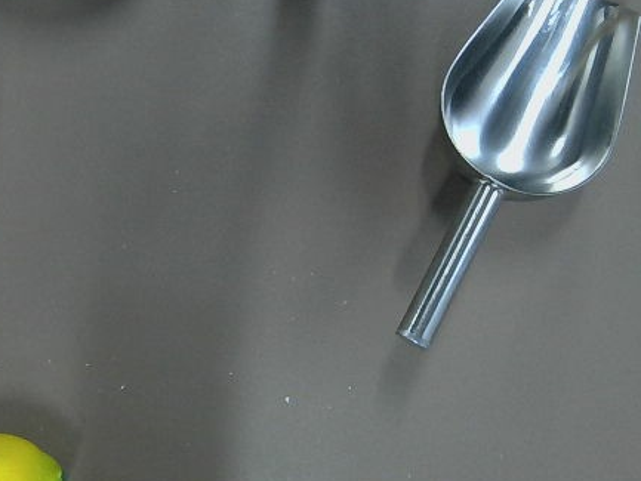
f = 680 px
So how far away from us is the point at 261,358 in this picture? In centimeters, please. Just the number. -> 40.2
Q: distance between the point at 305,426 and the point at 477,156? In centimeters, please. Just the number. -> 18.3
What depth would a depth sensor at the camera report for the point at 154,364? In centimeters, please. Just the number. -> 40.0
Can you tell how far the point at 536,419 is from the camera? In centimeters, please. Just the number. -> 40.6
